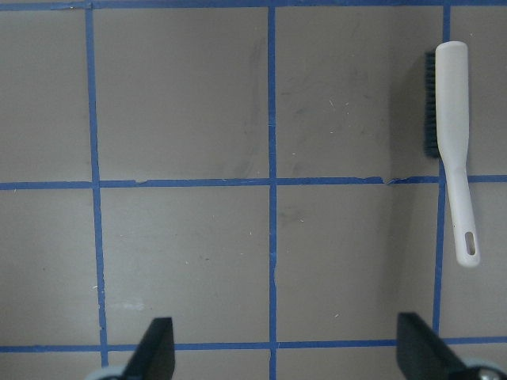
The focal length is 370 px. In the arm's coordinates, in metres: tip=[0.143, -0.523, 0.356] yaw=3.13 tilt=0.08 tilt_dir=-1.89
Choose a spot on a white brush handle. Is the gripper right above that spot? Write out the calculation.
White brush handle: at (451, 59)
Where the gripper would land: (260, 224)
Gap right in the picture ~ 0.234 m
Gap up in the picture ~ 0.204 m
Picture right, in the arm's axes = (cos(yaw), sin(yaw)) = (cos(3.13), sin(3.13)) = (-1.000, 0.012)
Picture up, in the arm's axes = (-sin(yaw), cos(yaw)) = (-0.012, -1.000)
Move = gap right * picture right + gap up * picture up = 0.234 * (-1.000, 0.012) + 0.204 * (-0.012, -1.000) = (-0.236, -0.201) m
New position = tip + move = (0.143, -0.523) + (-0.236, -0.201) = (-0.093, -0.724) m
Distance to move = sqrt((-0.236)**2 + (-0.201)**2) = 0.310 m
Lined up (within 0.02 m)? 0.310 >= 0.02, so no
